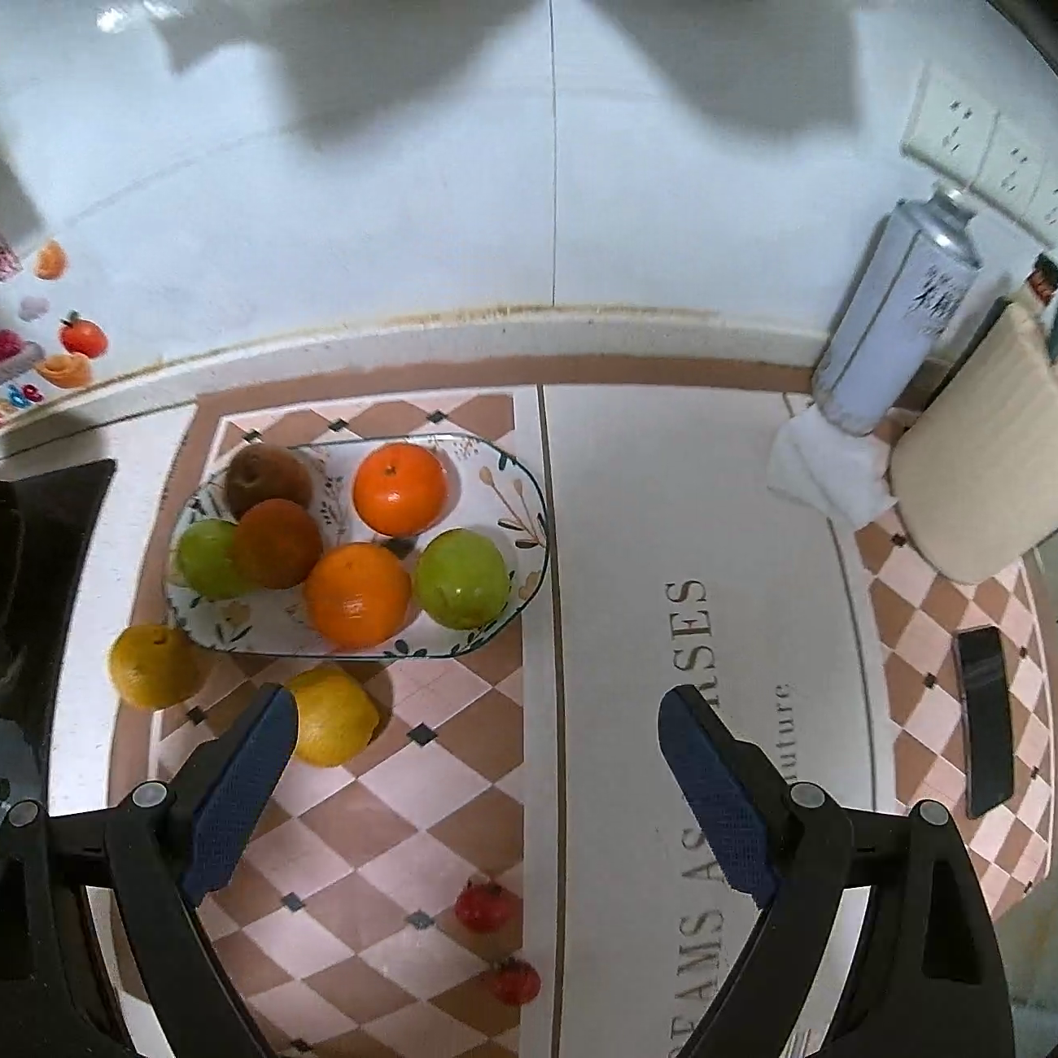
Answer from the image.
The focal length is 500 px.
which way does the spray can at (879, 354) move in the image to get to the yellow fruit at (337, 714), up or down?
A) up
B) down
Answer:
B
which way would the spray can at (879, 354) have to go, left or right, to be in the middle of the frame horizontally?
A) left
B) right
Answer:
A
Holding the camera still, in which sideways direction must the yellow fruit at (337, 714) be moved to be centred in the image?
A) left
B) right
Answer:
B
